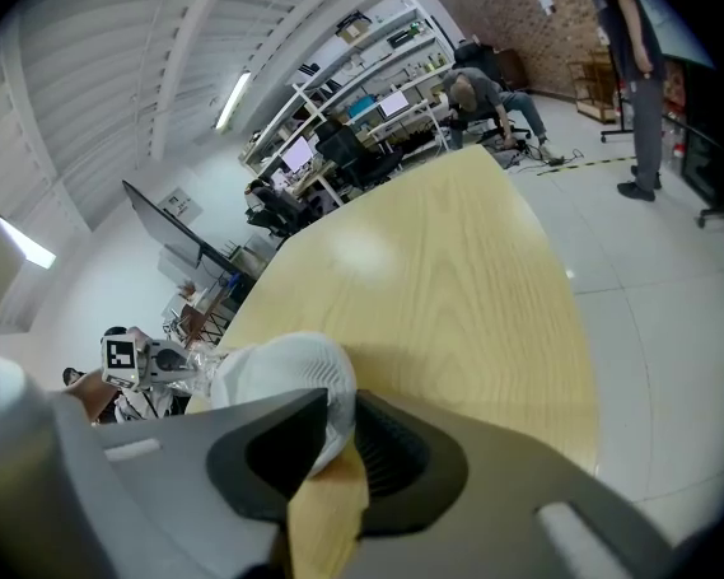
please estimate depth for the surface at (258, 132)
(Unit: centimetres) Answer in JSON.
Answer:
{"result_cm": 269.5}
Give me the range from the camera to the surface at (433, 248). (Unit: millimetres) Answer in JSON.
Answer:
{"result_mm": 190}
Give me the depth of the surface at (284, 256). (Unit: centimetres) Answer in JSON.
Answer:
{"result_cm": 52.0}
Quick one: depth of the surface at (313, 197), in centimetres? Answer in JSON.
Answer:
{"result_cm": 244.4}
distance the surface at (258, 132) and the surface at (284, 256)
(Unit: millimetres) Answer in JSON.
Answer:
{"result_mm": 3918}
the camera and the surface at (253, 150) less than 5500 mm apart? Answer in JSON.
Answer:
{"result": true}
